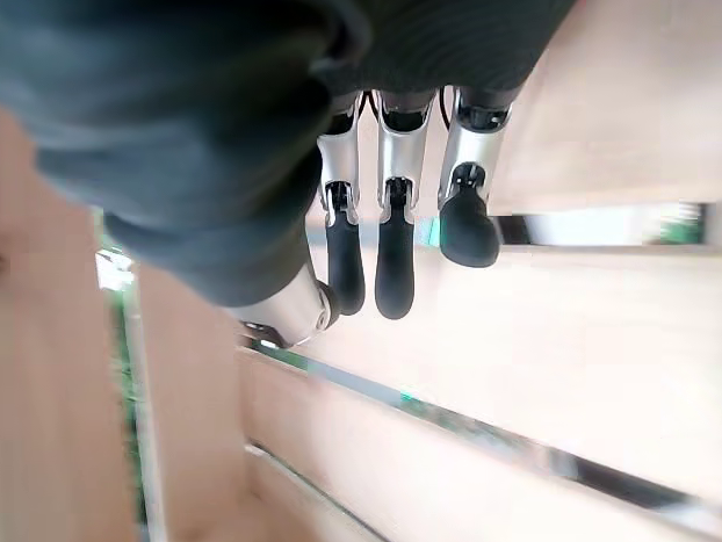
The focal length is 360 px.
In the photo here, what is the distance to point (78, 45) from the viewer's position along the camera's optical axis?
3.9cm

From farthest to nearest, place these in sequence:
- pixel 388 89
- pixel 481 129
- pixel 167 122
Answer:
1. pixel 481 129
2. pixel 388 89
3. pixel 167 122

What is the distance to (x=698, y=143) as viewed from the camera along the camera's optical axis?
118 mm

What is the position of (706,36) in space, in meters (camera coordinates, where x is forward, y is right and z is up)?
(0.114, 0.103, 0.070)

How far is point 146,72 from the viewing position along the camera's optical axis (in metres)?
0.04

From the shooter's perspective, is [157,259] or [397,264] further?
[397,264]

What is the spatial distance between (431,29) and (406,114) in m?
0.07

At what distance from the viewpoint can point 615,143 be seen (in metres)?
0.13

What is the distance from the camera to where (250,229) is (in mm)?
62

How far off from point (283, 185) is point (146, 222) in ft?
0.07

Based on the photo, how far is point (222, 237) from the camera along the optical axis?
0.06 meters

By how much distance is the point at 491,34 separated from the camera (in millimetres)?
69

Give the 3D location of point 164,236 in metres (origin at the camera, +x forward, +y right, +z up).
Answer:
(0.060, -0.033, 0.006)

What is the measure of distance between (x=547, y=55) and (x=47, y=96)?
157 mm

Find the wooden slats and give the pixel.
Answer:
[572, 342]

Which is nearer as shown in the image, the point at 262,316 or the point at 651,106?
the point at 262,316

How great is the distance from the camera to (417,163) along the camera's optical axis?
147mm

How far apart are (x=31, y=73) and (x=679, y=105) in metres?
0.16
